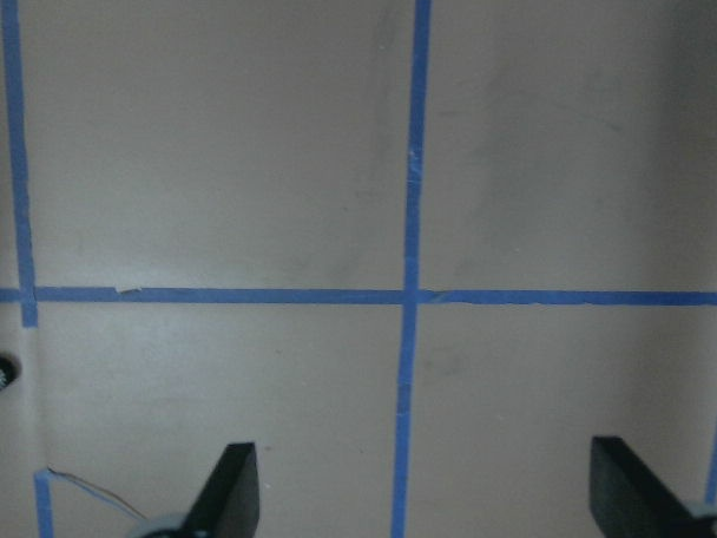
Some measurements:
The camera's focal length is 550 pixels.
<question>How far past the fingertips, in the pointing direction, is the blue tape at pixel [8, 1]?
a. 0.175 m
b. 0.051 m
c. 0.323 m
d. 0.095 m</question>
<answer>a</answer>
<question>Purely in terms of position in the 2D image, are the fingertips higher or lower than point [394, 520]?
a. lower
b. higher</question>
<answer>b</answer>
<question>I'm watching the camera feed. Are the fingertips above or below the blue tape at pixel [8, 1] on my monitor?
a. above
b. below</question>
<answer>b</answer>
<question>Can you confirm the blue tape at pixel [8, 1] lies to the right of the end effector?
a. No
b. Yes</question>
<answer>a</answer>
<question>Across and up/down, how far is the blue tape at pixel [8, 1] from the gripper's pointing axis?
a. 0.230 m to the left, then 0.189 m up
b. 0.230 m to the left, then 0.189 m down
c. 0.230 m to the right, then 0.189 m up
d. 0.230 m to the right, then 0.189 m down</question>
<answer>a</answer>
